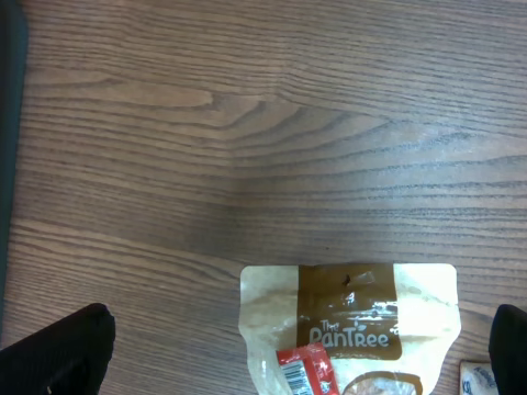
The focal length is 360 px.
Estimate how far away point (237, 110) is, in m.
0.265
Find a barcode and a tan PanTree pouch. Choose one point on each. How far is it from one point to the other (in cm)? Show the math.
Barcode: at (292, 369), depth ≈ 23.8 cm
Tan PanTree pouch: at (370, 308), depth ≈ 24.8 cm
Offset across the image ≈ 6.6 cm
Depth offset = 24.8 − 23.8 = 1.0 cm
Distance = √(offset across the image² + depth offset²) = √(6.6² + 1.0²) = 6.7 cm
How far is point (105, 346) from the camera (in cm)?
9.3
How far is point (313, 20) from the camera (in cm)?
25.5
